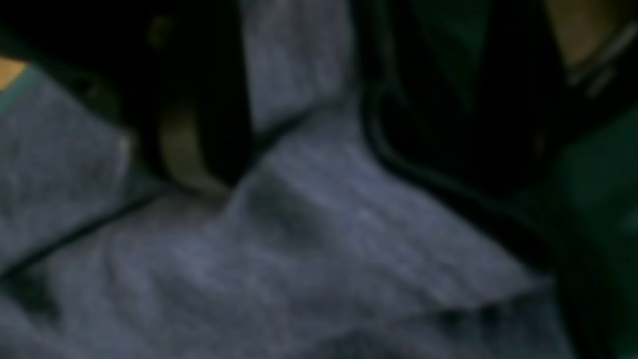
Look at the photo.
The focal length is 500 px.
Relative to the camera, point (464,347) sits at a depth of 11.7 centimeters.
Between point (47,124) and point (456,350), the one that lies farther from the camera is point (47,124).
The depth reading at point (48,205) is 22.7 centimeters.
